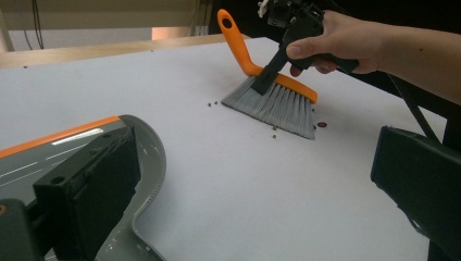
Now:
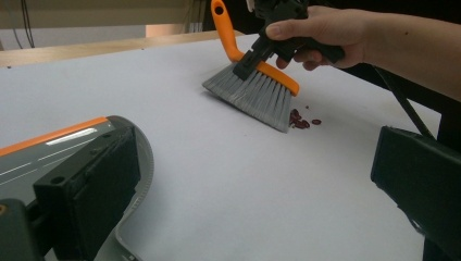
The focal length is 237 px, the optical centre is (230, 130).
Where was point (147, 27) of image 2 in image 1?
[153, 30]
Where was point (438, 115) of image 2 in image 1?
[444, 121]
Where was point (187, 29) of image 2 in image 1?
[193, 32]
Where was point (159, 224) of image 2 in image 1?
[171, 219]
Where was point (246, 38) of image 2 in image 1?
[253, 42]
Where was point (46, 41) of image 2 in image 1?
[54, 43]
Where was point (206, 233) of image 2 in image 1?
[215, 229]
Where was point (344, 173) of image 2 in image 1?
[349, 175]
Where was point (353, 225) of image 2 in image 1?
[359, 225]
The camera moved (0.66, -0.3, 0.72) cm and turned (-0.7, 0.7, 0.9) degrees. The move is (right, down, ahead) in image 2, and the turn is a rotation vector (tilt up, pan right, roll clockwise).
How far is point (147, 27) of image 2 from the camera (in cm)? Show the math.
In image 1: (153, 30)
Lens distortion: small
With the camera's turn undone = (153, 30) rotated by (0.7, -0.7, -0.9) degrees = (148, 27)
Disparity in x = 148 - 147 = 1 px, too small to triangulate
Estimated depth ~ 166.1 cm
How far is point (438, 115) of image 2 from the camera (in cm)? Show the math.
In image 1: (444, 121)
Lens distortion: small
With the camera's turn undone = (444, 121) rotated by (0.7, -0.7, -0.9) degrees = (439, 115)
Disparity in x = 439 - 438 = 1 px, too small to triangulate
Estimated depth ~ 48.8 cm
